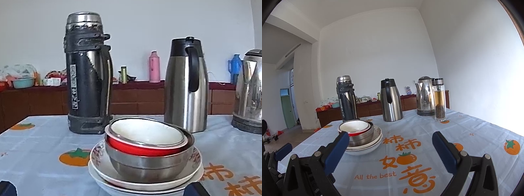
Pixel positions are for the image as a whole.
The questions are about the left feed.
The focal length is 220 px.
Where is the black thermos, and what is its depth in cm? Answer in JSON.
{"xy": [88, 76], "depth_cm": 55.3}
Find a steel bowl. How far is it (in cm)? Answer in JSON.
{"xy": [148, 167], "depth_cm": 25.5}
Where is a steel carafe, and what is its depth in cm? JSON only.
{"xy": [187, 85], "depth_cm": 50.0}
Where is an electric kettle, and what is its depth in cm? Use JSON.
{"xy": [257, 92], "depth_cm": 51.3}
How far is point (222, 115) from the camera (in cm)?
71.7
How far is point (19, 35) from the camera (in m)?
2.630
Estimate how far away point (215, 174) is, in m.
0.332
